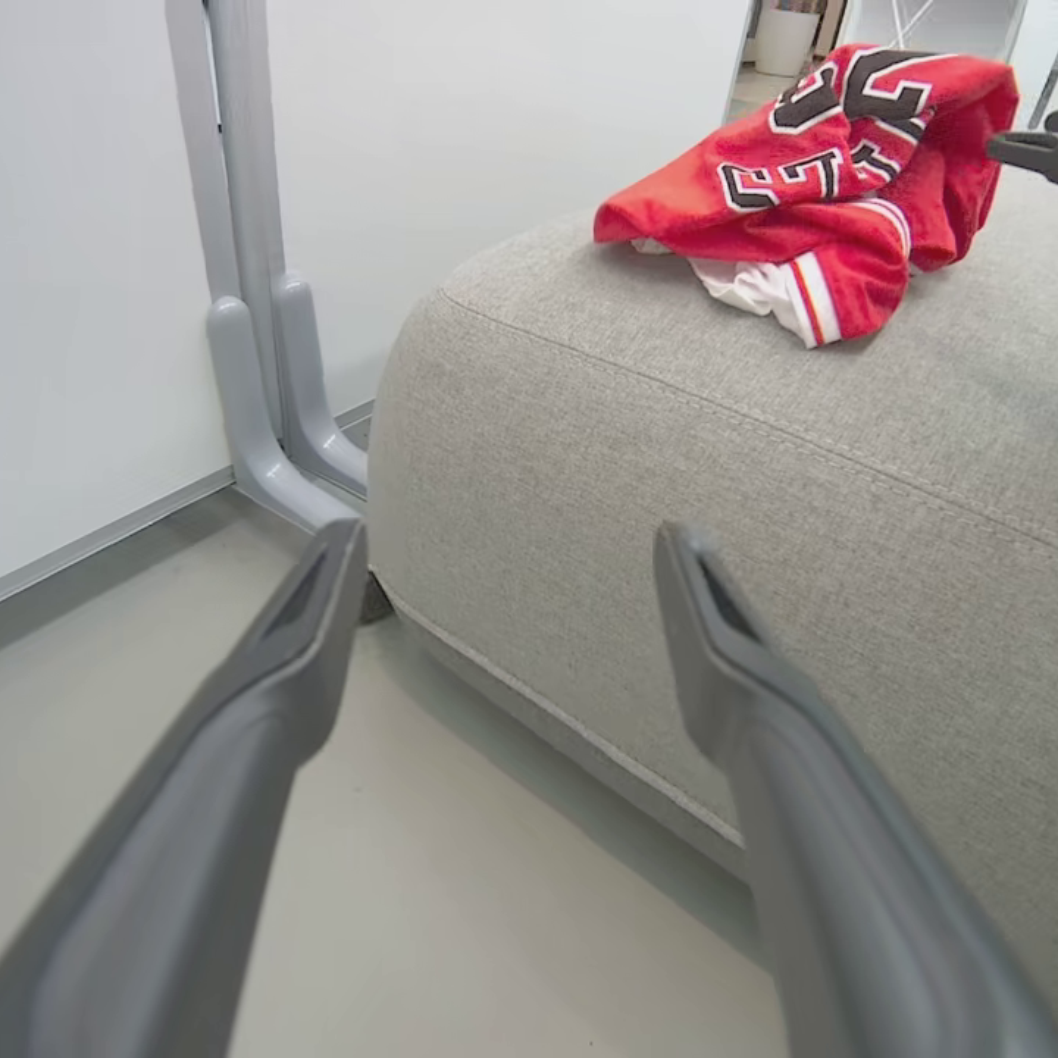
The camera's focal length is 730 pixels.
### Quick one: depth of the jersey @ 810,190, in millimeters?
Looks like 325 millimeters.

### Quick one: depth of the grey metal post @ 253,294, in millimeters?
Looks like 602 millimeters.

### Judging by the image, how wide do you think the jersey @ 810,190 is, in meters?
The jersey @ 810,190: about 0.161 meters.

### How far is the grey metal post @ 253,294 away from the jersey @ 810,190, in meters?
0.442 meters

